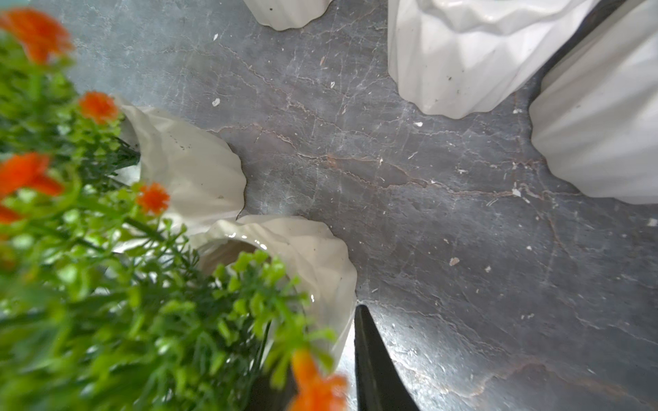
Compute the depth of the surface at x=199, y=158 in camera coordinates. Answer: Roughly 0.151 meters
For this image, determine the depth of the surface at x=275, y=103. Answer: Roughly 0.192 meters
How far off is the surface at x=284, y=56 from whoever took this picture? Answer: Roughly 0.193 meters
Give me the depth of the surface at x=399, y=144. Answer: Roughly 0.163 meters
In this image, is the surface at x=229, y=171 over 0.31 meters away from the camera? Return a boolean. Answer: False
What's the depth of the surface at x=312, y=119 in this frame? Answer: Roughly 0.182 meters
